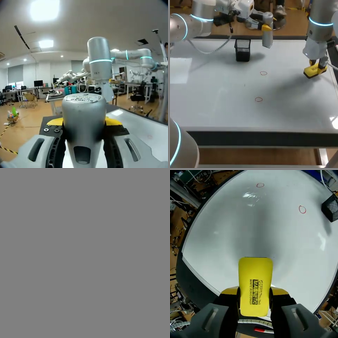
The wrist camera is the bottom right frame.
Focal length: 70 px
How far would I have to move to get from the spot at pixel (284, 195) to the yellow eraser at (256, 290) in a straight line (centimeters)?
27.2 centimeters.
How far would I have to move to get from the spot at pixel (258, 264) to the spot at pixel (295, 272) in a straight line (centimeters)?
12.7 centimeters.
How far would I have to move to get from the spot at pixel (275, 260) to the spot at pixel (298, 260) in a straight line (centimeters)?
6.3 centimeters.
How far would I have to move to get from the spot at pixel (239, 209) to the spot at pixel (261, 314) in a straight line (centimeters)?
24.7 centimeters.
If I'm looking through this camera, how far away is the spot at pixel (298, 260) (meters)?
0.163 meters.
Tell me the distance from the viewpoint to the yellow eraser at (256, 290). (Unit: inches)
3.5 inches.
